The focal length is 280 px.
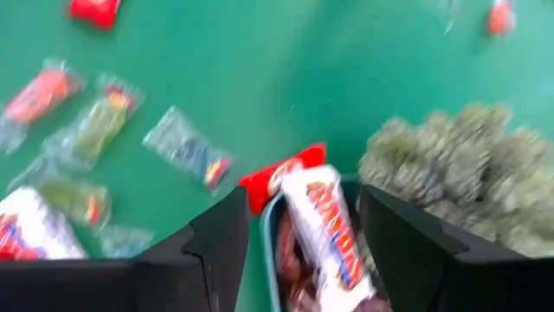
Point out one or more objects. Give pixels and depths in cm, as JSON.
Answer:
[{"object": "green table mat", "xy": [260, 70], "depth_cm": 27.3}, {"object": "pale blue translucent basket", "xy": [270, 251], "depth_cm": 18.9}, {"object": "green spiky plant ornament", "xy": [459, 165], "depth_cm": 16.9}]

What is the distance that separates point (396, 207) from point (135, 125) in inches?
8.61

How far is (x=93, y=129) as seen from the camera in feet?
0.708

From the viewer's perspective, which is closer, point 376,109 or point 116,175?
point 116,175

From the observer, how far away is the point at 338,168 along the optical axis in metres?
0.279

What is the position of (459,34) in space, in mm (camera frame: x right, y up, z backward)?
(237, 157, -359)

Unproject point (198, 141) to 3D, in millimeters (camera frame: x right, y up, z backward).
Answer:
(-66, 12, -240)

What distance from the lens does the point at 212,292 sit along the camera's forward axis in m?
0.063

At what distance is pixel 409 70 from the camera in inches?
12.79

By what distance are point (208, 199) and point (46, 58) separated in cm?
17.3

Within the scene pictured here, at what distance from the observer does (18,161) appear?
204 millimetres

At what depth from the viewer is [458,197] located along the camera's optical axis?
0.167 meters

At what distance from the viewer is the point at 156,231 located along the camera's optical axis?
0.225 metres

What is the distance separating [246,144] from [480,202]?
17.9 centimetres

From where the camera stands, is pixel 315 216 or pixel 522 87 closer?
pixel 315 216

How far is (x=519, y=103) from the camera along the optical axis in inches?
14.52

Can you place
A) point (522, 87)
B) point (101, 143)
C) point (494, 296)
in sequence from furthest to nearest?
point (522, 87), point (101, 143), point (494, 296)

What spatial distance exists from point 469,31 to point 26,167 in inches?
19.61
